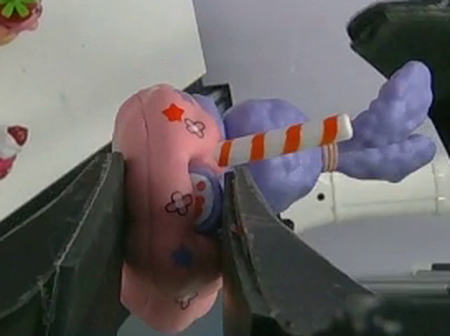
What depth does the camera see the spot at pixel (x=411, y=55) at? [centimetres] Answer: That's 20 cm.
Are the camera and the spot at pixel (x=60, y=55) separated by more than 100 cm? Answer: no
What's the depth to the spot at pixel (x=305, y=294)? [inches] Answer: The spot at pixel (x=305, y=294) sits about 3 in away.
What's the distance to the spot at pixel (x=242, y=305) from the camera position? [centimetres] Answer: Roughly 8 cm from the viewpoint.
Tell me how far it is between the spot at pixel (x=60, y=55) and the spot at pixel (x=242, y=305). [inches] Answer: That's roughly 19 in.
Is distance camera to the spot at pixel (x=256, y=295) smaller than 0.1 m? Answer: yes
